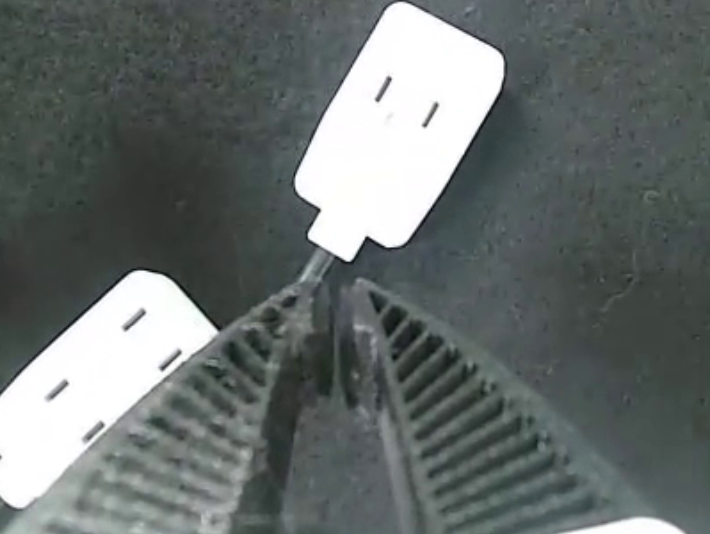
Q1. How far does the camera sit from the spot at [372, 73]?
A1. Roughly 17.4 cm from the viewpoint.

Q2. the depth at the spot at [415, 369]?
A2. Approximately 11.4 cm.

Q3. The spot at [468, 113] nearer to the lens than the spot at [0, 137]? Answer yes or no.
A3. Yes

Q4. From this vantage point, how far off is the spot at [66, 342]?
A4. Maybe 17.8 cm.

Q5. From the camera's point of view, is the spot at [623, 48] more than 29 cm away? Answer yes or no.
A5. No

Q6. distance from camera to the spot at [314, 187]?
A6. The spot at [314, 187] sits about 17.7 cm away.

